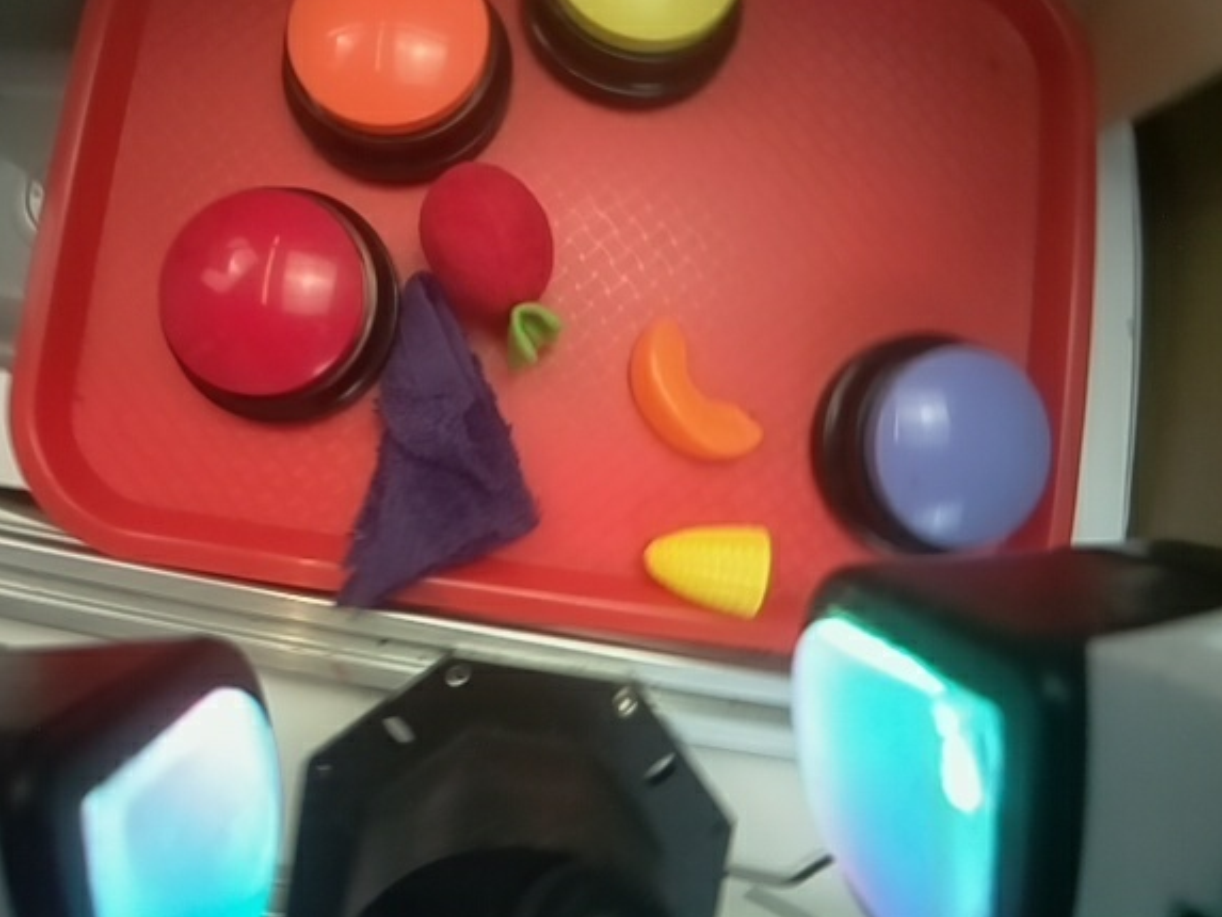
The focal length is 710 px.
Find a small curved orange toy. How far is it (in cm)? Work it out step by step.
Location: (687, 393)
Endpoints: (636, 343), (731, 459)
Span in pixels = √((731 - 636)² + (459 - 343)²) = 150 px
Physical span ≈ 5.6 cm
Depth = focal length × physical span / span in pixels = 710 × 5.6 / 150 = 26.5 cm
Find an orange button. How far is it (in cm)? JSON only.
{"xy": [391, 41], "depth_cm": 23.6}
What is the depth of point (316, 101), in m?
0.239
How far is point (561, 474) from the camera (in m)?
0.267
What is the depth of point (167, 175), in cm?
26.6
